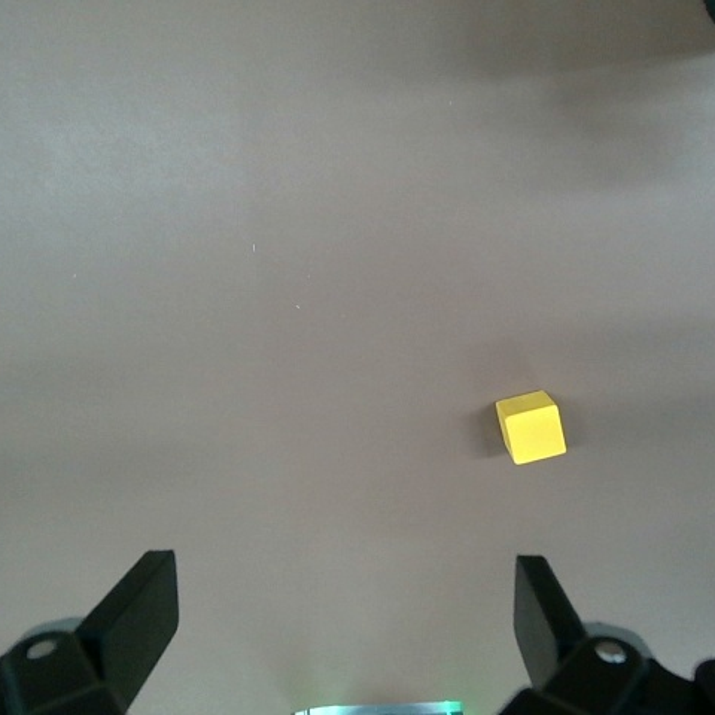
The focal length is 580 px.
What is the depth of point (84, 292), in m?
0.542
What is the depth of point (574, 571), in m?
0.614
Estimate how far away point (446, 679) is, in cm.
64.9
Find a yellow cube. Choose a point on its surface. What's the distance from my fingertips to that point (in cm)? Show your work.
Where the fingertips would meet: pixel (351, 569), depth ≈ 16.4 cm
Yellow cube: pixel (529, 417), depth ≈ 52.2 cm
Ahead = object depth − fingertip depth = 52.2 − 16.4 = 35.8 cm
Right of the fingertips ≈ 13.8 cm
Down from the fingertips ≈ -0.7 cm
Distance = √(ahead² + right² + down²) = √(35.8² + 13.8² + (-0.7)²) = 38.4 cm
